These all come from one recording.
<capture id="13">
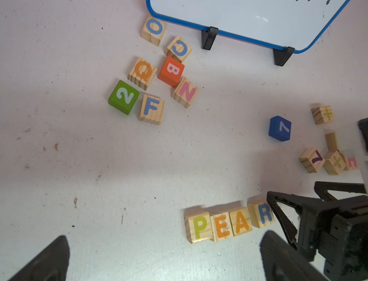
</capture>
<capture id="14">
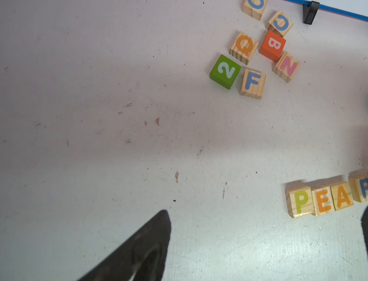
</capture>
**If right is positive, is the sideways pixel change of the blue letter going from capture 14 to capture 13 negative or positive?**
Negative.

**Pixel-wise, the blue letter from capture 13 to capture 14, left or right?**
Right.

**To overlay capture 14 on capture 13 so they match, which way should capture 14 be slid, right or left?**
Left.

